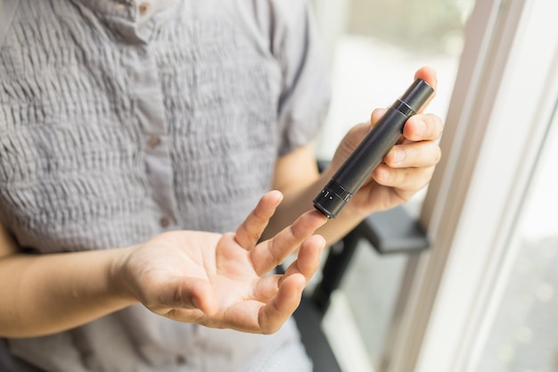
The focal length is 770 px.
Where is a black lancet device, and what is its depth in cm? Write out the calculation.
Position in the image: (371, 150)
Opposite edges: (321, 210), (426, 82)
Size in pixels = √((426 − 321)² + (210 − 82)²) = 166 px
True size ≈ 10.5 cm
Distance = focal length × true size ÷ size in pixels = 770 × 10.5 ÷ 166 = 48.7 cm
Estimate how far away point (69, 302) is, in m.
0.564
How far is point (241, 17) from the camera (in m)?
0.624
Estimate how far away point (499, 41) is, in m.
0.568
